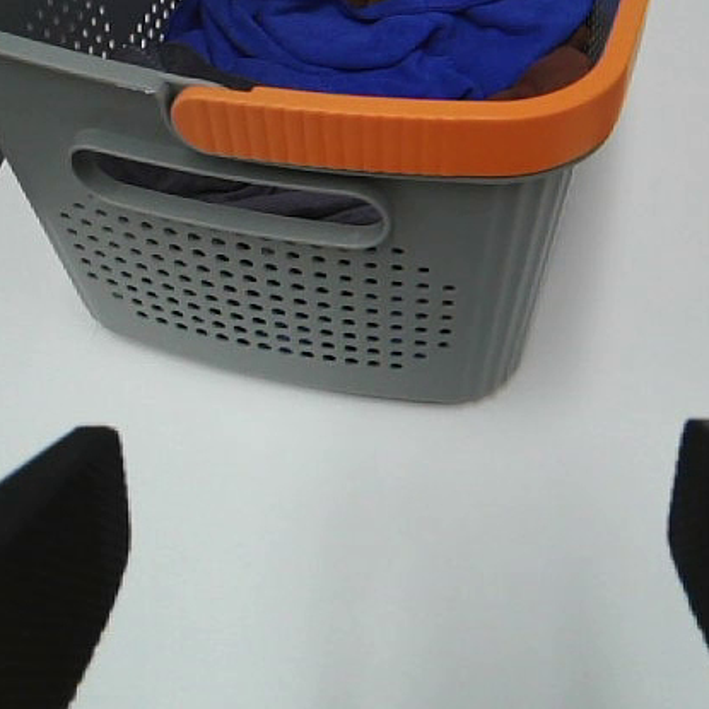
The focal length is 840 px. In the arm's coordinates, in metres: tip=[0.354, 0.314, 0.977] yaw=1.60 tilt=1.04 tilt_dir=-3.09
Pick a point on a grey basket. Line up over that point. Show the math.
Grey basket: at (410, 306)
Spot straight below the gripper: below the image
Error right in the image ≈ 0.005 m
Error up in the image ≈ 0.149 m
Image right, in the arm's axes = (cos(yaw), sin(yaw)) = (cos(1.60), sin(1.60)) = (-0.029, 1.000)
Image up, in the arm's axes = (-sin(yaw), cos(yaw)) = (-1.000, -0.029)
Move = error right × image right + error up × image up = 0.005 × (-0.029, 1.000) + 0.149 × (-1.000, -0.029) = (-0.149, 0.001) m
Target = tip + move = (0.354, 0.314) + (-0.149, 0.001) = (0.205, 0.315) m
Length of the move = √((-0.149)² + 0.001²) = 0.149 m
Lined up before the move (within 0.02 m)? 0.149 ≥ 0.02, so no
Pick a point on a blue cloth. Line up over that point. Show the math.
Blue cloth: at (457, 38)
Spot straight below the gripper: below the image
Error right in the image ≈ 0.036 m
Error up in the image ≈ 0.389 m
Image right, in the arm's axes = (cos(yaw), sin(yaw)) = (cos(1.60), sin(1.60)) = (-0.029, 1.000)
Image up, in the arm's axes = (-sin(yaw), cos(yaw)) = (-1.000, -0.029)
Move = error right × image right + error up × image up = 0.036 × (-0.029, 1.000) + 0.389 × (-1.000, -0.029) = (-0.390, 0.025) m
Target = tip + move = (0.354, 0.314) + (-0.390, 0.025) = (-0.036, 0.339) m
Length of the move = √((-0.390)² + 0.025²) = 0.391 m
Lined up before the move (within 0.02 m)? 0.391 ≥ 0.02, so no
